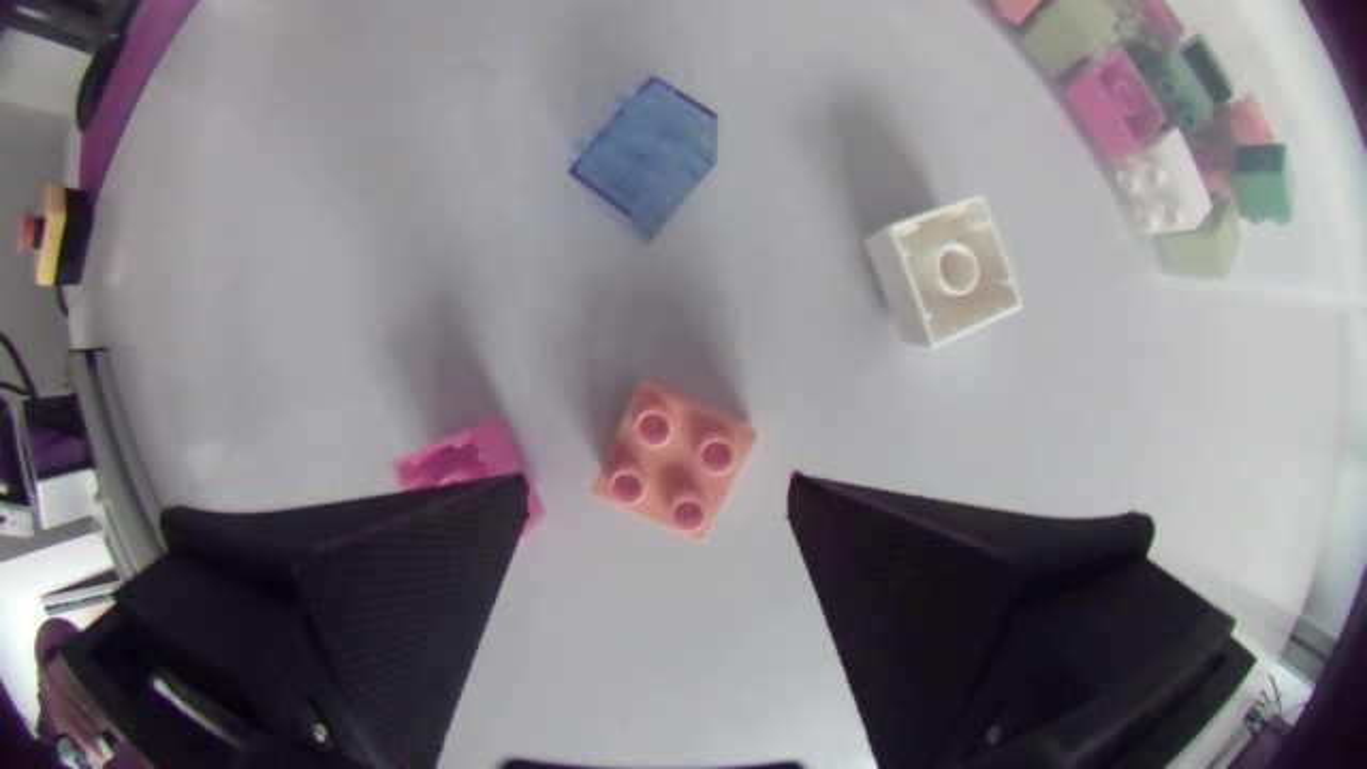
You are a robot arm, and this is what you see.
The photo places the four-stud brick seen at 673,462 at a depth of 5 inches.
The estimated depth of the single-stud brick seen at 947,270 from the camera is 4 inches.
